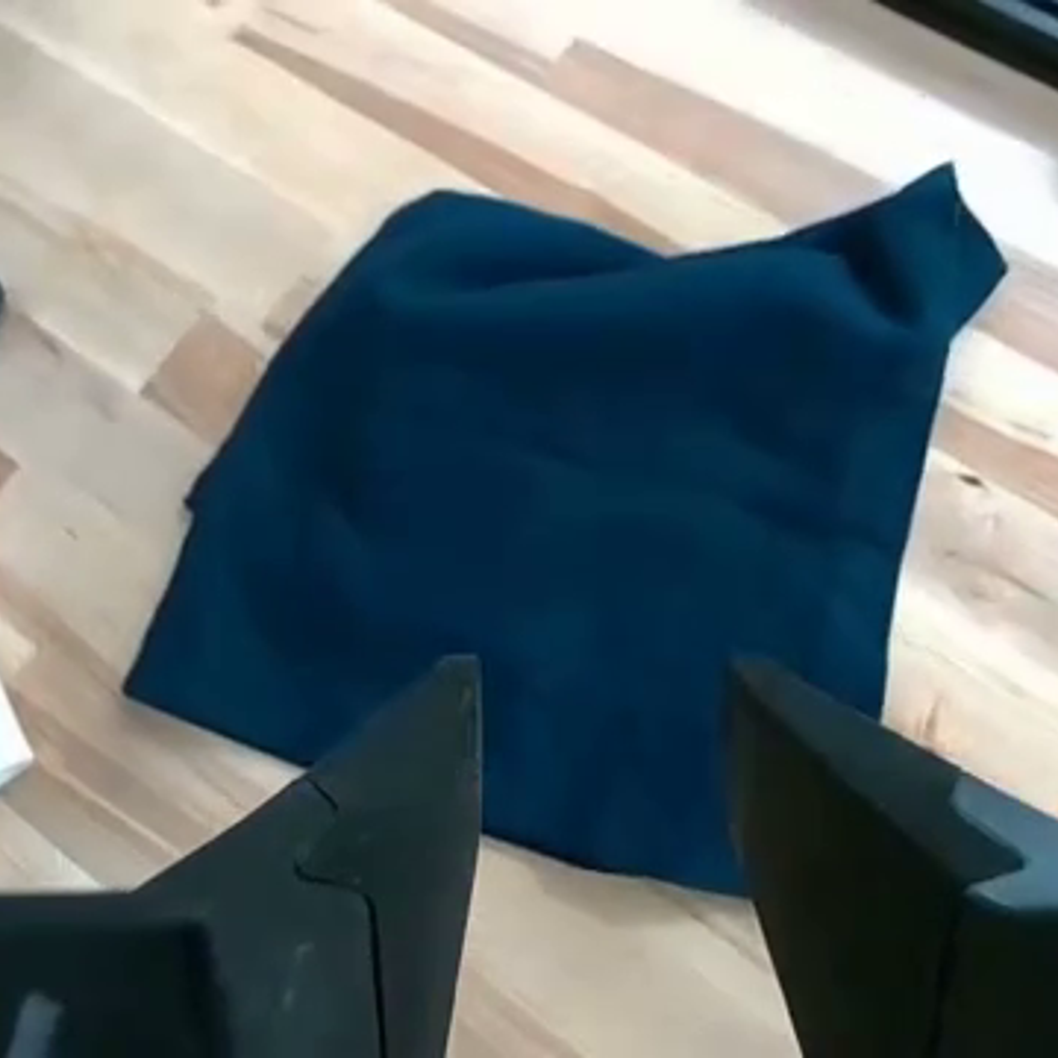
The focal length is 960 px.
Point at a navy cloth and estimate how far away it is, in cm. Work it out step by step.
Pixel: (565, 471)
Edges: (280, 355), (899, 562)
Size in pixels = √((899 − 280)² + (562 − 355)²) = 653 px
Real size ≈ 21.5 cm
Depth = focal length × real size / size in pixels = 960 × 21.5 / 653 = 31.6 cm
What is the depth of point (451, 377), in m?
0.302
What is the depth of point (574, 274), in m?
0.310
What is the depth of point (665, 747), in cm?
28.7
